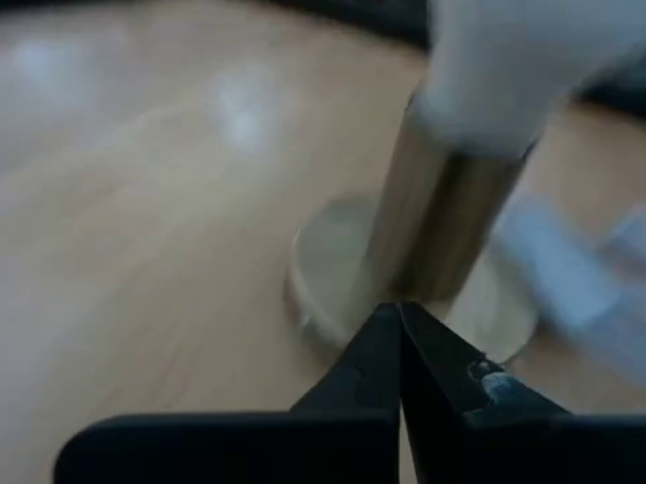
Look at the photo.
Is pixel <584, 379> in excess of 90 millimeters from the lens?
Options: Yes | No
Yes

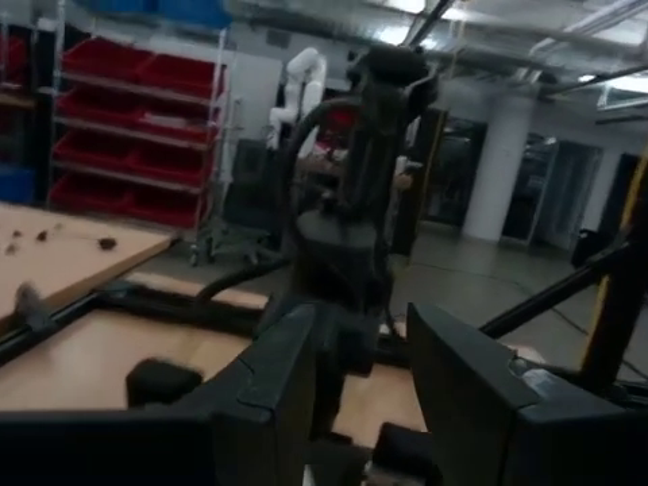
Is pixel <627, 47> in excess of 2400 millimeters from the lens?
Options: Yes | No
Yes

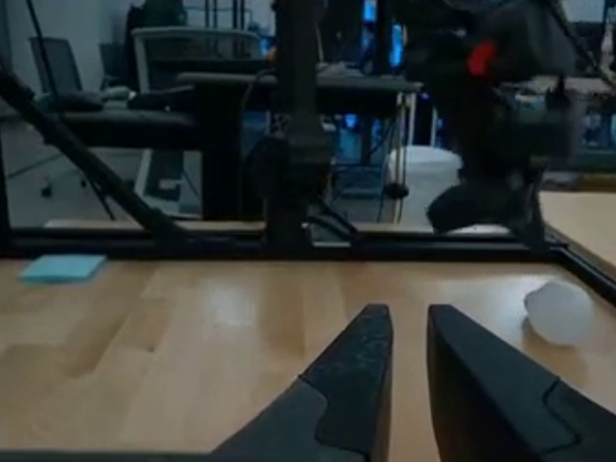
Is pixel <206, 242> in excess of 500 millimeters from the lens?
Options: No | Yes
Yes

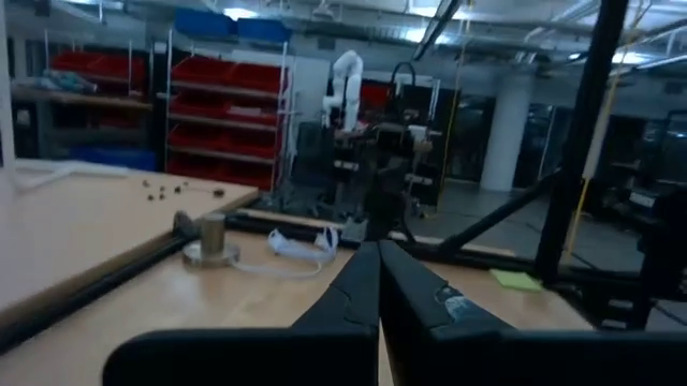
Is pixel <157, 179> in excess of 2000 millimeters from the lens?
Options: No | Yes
No

